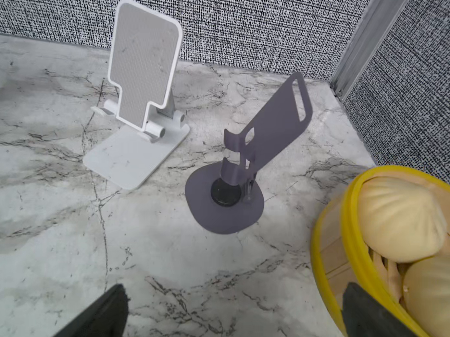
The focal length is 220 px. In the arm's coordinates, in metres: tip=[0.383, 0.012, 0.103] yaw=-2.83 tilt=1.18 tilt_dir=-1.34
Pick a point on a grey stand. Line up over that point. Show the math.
Grey stand: at (222, 190)
Spot straight below the gripper: (209, 330)
Offset right in the picture ≈ 0.006 m
Offset up in the picture ≈ 0.116 m
Picture right, in the arm's axes = (cos(yaw), sin(yaw)) = (cos(-2.83), sin(-2.83)) = (-0.952, -0.307)
Picture up, in the arm's axes = (-sin(yaw), cos(yaw)) = (0.307, -0.952)
Move = offset right × picture right + offset up × picture up = 0.006 × (-0.952, -0.307) + 0.116 × (0.307, -0.952) = (0.030, -0.112) m
Goal = tip + move = (0.383, 0.012) + (0.030, -0.112) = (0.413, -0.100) m
Length of the move = √(0.030² + (-0.112)²) = 0.116 m
Lined up to begin with (within 0.02 m)? 0.116 ≥ 0.02, so no
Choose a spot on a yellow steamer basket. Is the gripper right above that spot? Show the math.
Yellow steamer basket: at (345, 263)
Spot straight below the gripper: (209, 330)
Offset right in the picture ≈ 0.096 m
Offset up in the picture ≈ 0.035 m
Picture right, in the arm's axes = (cos(yaw), sin(yaw)) = (cos(-2.83), sin(-2.83)) = (-0.952, -0.307)
Picture up, in the arm's axes = (-sin(yaw), cos(yaw)) = (0.307, -0.952)
Move = offset right × picture right + offset up × picture up = 0.096 × (-0.952, -0.307) + 0.035 × (0.307, -0.952) = (-0.081, -0.063) m
Goal = tip + move = (0.383, 0.012) + (-0.081, -0.063) = (0.302, -0.051) m
Length of the move = √((-0.081)² + (-0.063)²) = 0.103 m
Lined up (within 0.02 m)? 0.103 ≥ 0.02, so no
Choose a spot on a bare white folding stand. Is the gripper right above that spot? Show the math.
Bare white folding stand: at (129, 155)
Spot straight below the gripper: (209, 330)
Offset right in the picture ≈ -0.095 m
Offset up in the picture ≈ 0.144 m
Picture right, in the arm's axes = (cos(yaw), sin(yaw)) = (cos(-2.83), sin(-2.83)) = (-0.952, -0.307)
Picture up, in the arm's axes = (-sin(yaw), cos(yaw)) = (0.307, -0.952)
Move = offset right × picture right + offset up × picture up = -0.095 × (-0.952, -0.307) + 0.144 × (0.307, -0.952) = (0.135, -0.108) m
Goal = tip + move = (0.383, 0.012) + (0.135, -0.108) = (0.518, -0.096) m
Length of the move = √(0.135² + (-0.108)²) = 0.173 m
Lined up (within 0.02 m)? 0.173 ≥ 0.02, so no
